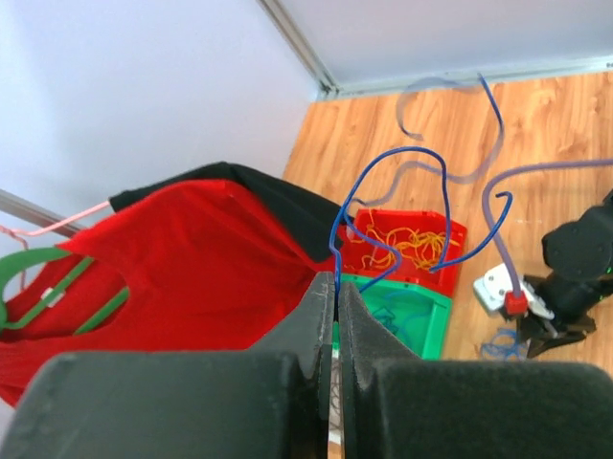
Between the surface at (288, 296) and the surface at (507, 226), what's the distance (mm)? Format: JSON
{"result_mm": 389}
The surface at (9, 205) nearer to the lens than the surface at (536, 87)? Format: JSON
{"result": true}
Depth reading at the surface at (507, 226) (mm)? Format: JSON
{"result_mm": 641}
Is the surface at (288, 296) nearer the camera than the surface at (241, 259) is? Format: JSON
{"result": false}
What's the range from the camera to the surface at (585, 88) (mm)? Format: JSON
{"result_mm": 668}
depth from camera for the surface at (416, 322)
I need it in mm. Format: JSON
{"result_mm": 655}
